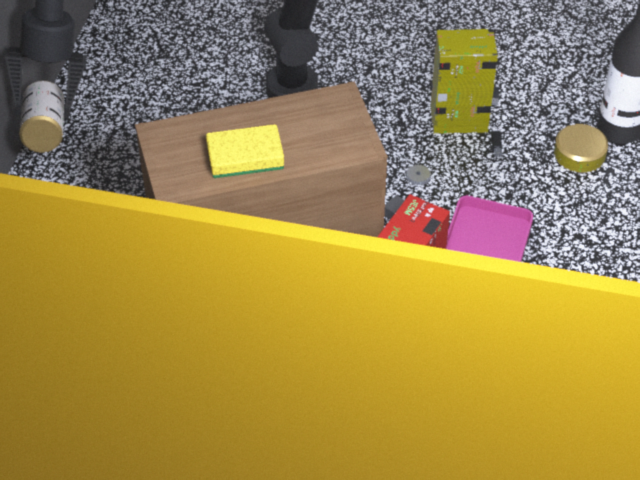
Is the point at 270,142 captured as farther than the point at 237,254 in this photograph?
Yes

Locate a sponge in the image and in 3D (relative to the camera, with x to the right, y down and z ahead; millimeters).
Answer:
(245, 151), at (-100, -119, 1862)

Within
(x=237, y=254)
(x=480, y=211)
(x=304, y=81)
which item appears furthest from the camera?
(x=304, y=81)

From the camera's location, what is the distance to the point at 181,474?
6.564ft

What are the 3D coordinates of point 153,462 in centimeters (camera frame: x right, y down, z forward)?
(-24.0, 32.0, 199.3)

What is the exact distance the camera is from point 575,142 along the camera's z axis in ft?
7.422

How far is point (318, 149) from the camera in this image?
190.1cm

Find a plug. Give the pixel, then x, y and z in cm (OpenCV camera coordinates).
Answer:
(496,143), at (29.2, -16.0, 229.1)

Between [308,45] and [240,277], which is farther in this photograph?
[308,45]

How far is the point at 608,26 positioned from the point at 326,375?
108.0cm

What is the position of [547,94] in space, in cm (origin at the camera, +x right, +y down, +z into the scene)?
(39.2, -25.1, 238.6)

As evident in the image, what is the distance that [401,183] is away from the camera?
2252 mm

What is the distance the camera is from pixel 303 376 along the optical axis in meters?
1.740

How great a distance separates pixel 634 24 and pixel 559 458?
0.754 meters

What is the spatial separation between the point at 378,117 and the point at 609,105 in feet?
1.260

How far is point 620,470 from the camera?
1740 millimetres

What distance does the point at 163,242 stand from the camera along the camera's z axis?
1597 mm

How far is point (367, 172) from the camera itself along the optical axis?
190.0 cm

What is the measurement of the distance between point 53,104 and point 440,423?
0.844 metres
